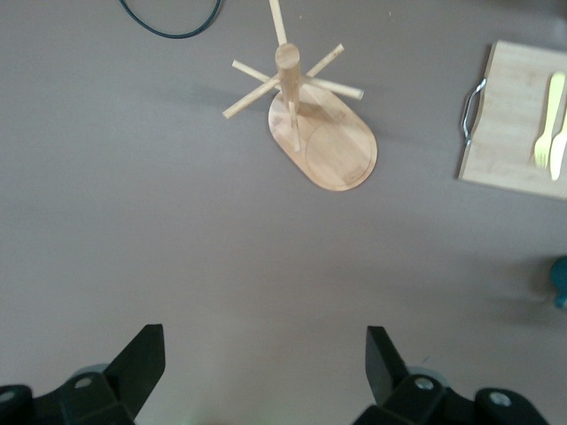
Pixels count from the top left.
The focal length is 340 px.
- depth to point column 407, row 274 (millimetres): 659
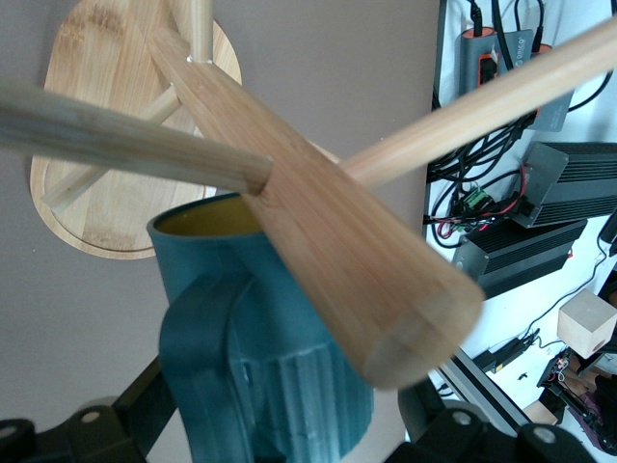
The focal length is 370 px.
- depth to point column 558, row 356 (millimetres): 1308
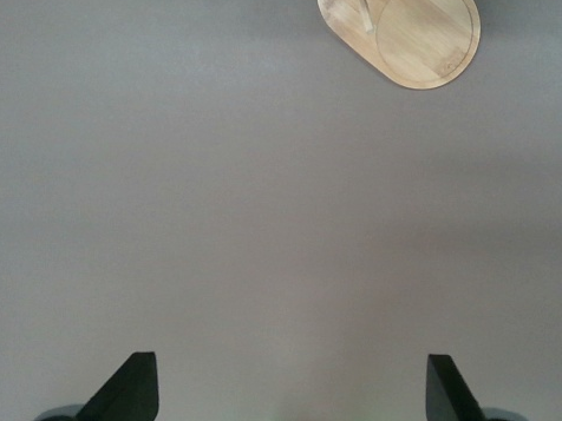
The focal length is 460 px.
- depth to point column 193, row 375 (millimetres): 741
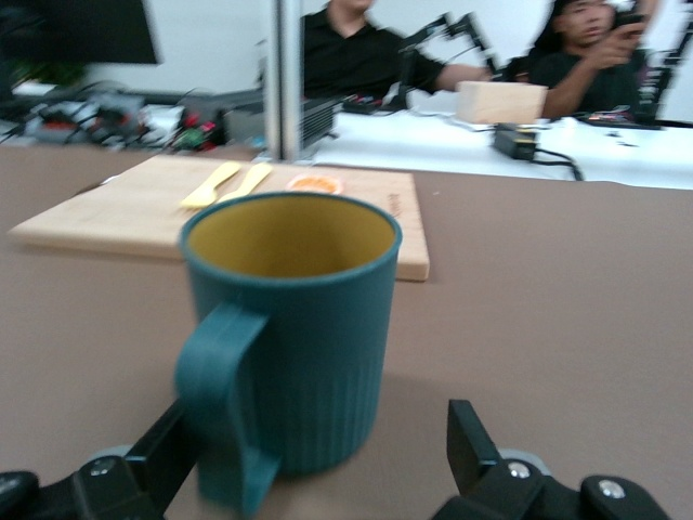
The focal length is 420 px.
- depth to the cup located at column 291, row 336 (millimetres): 130
